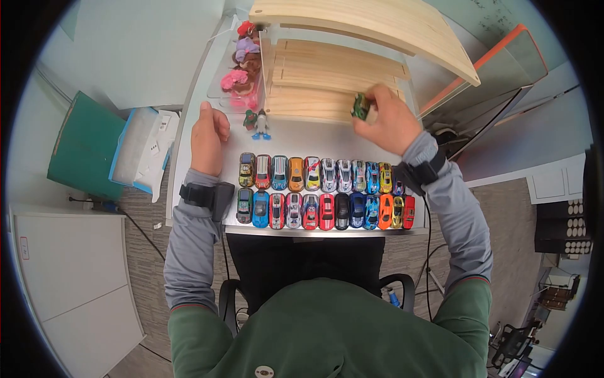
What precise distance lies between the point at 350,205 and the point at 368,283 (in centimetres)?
32.1

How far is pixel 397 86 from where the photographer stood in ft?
1.317

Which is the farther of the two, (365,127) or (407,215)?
(407,215)

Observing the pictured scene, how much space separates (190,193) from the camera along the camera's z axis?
284 mm

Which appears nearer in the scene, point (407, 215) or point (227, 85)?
point (227, 85)

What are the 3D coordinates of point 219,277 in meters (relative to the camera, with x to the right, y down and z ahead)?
(-0.481, 0.481, 0.960)

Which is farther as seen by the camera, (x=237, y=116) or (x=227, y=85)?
(x=237, y=116)

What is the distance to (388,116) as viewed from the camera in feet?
0.839

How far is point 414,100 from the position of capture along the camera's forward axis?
419mm

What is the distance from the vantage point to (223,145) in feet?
1.188

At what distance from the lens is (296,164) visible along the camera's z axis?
1.154ft

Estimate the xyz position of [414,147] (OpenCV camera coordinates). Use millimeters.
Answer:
(169, -70, 252)

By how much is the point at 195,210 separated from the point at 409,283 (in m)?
0.601

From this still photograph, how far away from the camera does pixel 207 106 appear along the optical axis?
262 millimetres

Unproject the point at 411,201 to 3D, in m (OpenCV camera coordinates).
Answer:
(0.236, 0.017, 0.376)

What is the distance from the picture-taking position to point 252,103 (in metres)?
0.340

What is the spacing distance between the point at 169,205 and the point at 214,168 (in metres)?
0.142

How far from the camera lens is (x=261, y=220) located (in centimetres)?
34.7

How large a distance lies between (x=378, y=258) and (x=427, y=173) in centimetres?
37.3

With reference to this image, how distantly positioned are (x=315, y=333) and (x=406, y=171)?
1.001 feet

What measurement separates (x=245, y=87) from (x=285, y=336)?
0.424 meters
